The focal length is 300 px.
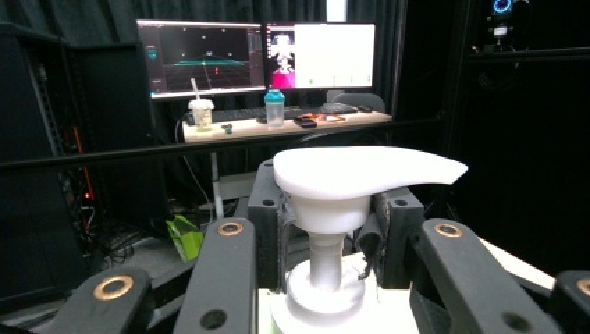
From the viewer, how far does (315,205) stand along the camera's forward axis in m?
0.085

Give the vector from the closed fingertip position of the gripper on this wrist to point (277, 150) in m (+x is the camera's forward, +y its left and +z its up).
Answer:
(1.944, 0.128, 0.118)

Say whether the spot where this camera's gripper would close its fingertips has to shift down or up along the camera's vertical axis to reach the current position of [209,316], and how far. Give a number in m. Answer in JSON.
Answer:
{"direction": "down", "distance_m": 0.016}

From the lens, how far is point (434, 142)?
1.474m

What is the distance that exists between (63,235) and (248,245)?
62.73 inches

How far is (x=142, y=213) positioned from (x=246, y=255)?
1881 millimetres

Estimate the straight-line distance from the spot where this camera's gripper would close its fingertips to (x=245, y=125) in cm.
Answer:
129.6

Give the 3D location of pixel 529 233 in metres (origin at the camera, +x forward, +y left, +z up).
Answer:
(1.209, -0.946, -0.266)

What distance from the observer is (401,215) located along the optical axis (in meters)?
0.080

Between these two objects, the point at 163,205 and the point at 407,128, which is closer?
the point at 407,128

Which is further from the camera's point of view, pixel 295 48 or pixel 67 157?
pixel 295 48

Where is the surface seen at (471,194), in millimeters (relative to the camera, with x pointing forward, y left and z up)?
(1438, -842, -129)

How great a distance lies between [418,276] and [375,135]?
1.298 meters

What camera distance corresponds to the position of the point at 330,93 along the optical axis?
223.1 cm

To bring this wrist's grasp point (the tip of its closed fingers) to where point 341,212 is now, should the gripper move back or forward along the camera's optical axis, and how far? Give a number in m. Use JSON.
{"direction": "back", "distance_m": 0.029}

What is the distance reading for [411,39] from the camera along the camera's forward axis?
1.245 meters

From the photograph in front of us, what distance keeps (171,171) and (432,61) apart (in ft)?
5.327

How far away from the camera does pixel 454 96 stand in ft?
4.420

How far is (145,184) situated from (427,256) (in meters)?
1.754

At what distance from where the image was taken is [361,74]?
5.505ft

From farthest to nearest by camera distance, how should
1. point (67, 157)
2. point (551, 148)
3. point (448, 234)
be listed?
1. point (551, 148)
2. point (67, 157)
3. point (448, 234)

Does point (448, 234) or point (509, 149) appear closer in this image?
point (448, 234)

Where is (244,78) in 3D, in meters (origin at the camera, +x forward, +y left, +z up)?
(1.587, 0.267, 0.466)

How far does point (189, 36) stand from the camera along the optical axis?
1.431 metres

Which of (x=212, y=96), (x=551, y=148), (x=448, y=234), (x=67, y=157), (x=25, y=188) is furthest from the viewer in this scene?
(x=212, y=96)

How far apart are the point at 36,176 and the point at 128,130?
422 millimetres

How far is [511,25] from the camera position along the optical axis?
46.18 inches
